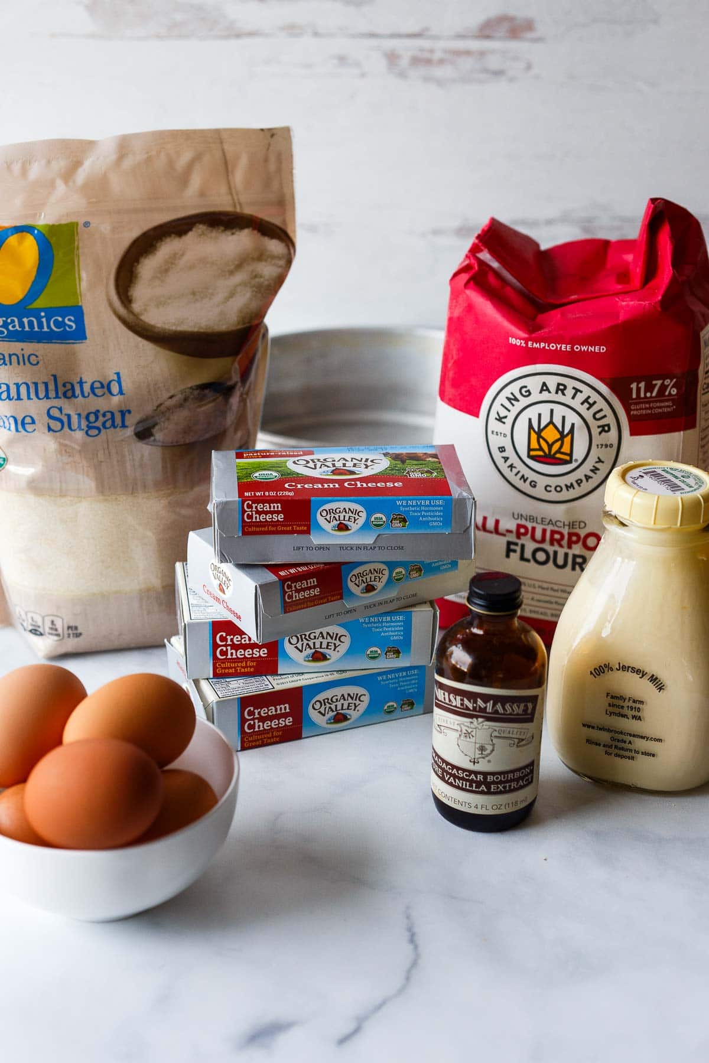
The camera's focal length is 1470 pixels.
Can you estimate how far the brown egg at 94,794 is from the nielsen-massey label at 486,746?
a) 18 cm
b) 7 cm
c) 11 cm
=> a) 18 cm
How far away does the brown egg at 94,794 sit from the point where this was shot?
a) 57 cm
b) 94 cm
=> a) 57 cm
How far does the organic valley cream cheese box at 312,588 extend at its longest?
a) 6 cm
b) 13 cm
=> b) 13 cm
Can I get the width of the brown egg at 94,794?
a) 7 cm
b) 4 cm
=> b) 4 cm
